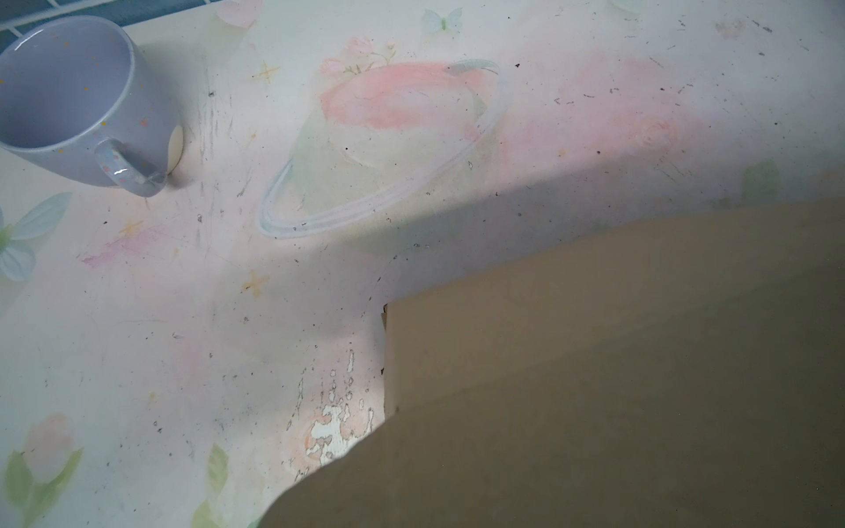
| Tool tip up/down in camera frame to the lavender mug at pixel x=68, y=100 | up |
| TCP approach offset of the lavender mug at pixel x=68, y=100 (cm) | 24 |
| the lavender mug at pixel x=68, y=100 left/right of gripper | left |
